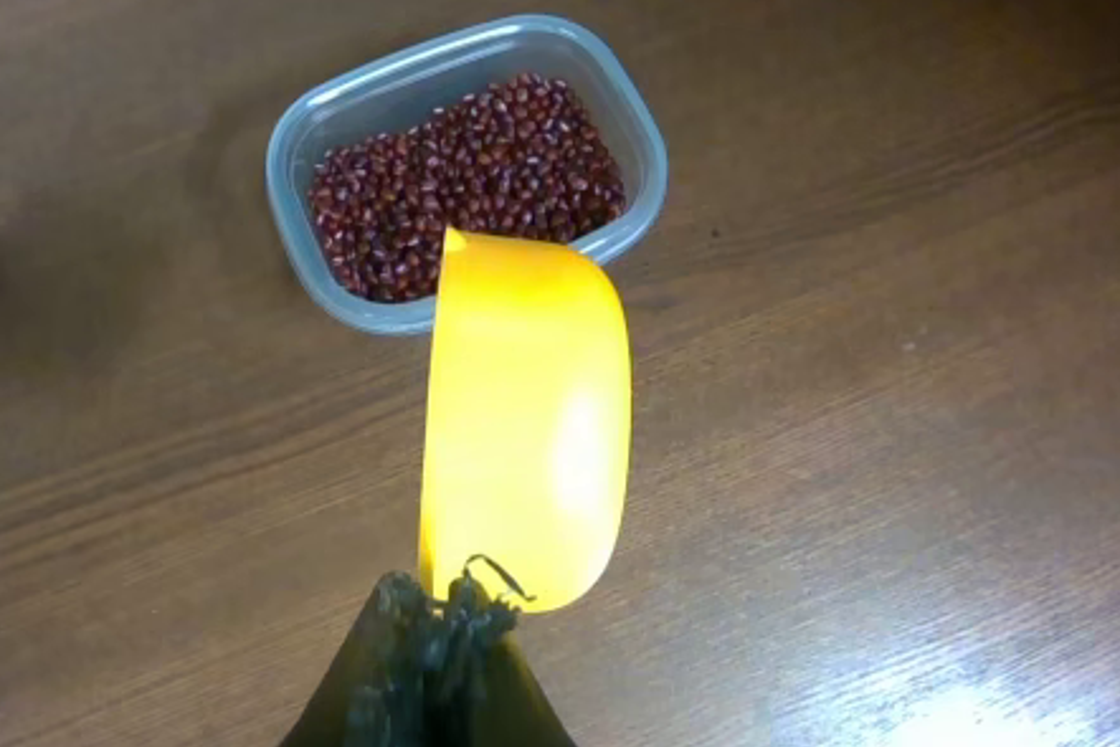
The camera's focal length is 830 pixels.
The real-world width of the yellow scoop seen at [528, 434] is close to 2.5 centimeters.
